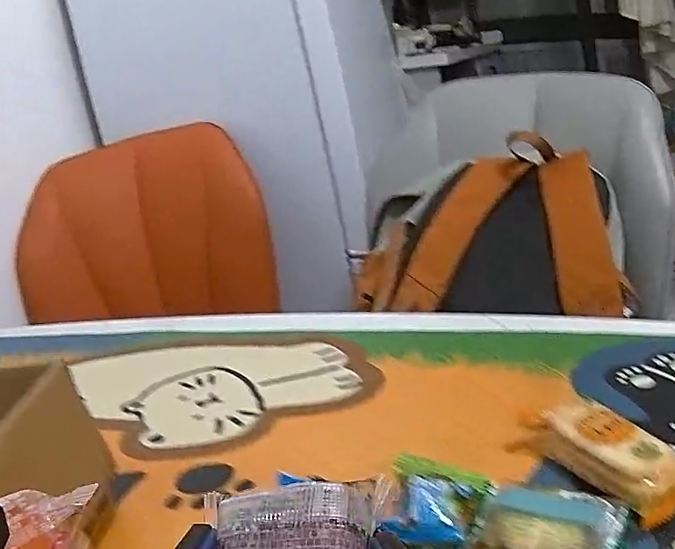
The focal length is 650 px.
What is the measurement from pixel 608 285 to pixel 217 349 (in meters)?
0.424

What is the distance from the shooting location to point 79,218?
113.1 cm

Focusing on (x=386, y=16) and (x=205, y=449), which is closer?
(x=205, y=449)

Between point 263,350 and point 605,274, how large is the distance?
394 mm

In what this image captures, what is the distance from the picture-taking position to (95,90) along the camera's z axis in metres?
1.224

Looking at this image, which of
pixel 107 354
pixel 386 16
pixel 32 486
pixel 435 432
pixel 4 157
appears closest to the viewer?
pixel 32 486

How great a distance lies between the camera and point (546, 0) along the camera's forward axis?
2.869 m

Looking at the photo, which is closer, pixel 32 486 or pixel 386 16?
pixel 32 486

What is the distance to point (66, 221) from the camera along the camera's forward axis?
1.124 metres

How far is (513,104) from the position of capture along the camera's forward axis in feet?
2.993

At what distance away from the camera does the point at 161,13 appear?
1.129 metres

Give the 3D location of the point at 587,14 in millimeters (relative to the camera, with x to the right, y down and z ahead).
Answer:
(1172, -1256, 2772)

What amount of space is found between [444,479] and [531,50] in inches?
118.82

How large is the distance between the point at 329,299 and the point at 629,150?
658mm

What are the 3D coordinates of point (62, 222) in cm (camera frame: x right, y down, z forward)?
(-49.3, -10.6, 112.1)

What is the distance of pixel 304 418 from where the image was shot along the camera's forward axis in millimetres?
420

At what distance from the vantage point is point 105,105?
1.232m

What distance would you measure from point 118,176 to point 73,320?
10.82 inches

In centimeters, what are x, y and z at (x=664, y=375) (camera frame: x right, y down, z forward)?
(21.6, 5.8, 39.1)

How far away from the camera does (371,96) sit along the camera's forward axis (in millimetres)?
1255

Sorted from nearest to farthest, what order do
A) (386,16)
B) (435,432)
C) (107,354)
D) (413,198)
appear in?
(435,432) < (107,354) < (413,198) < (386,16)

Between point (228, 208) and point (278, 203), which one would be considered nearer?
point (228, 208)

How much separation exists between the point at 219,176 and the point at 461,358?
744mm
